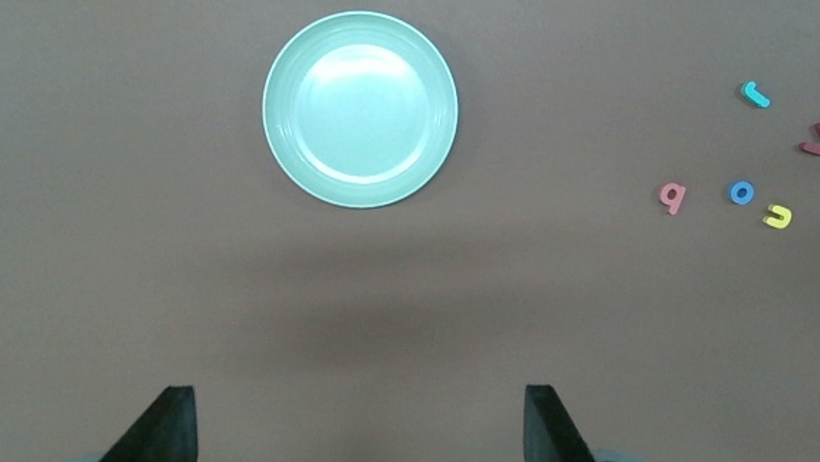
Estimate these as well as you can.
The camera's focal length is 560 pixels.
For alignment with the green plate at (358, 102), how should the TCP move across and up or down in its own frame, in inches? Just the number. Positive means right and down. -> (-1.2, -4.5)
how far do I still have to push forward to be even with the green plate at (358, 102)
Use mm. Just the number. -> 432
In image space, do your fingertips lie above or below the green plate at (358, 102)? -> below
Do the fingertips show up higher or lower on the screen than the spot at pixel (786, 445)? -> higher
